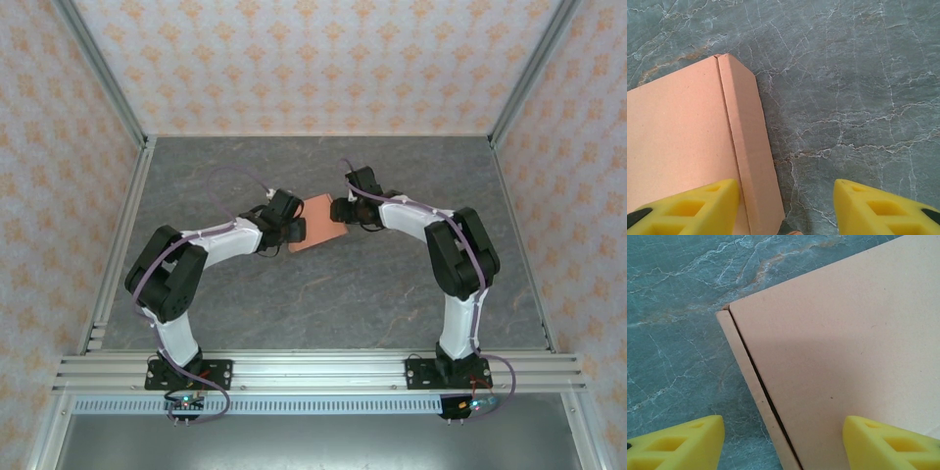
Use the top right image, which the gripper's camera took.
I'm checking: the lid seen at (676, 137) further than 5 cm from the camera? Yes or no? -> Yes.
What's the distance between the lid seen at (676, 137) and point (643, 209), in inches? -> 1.9 in.
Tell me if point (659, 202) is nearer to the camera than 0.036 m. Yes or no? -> No.
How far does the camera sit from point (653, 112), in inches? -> 4.4 in.
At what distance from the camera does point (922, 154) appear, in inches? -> 4.2 in.
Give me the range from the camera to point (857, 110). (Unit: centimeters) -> 12.0 cm.
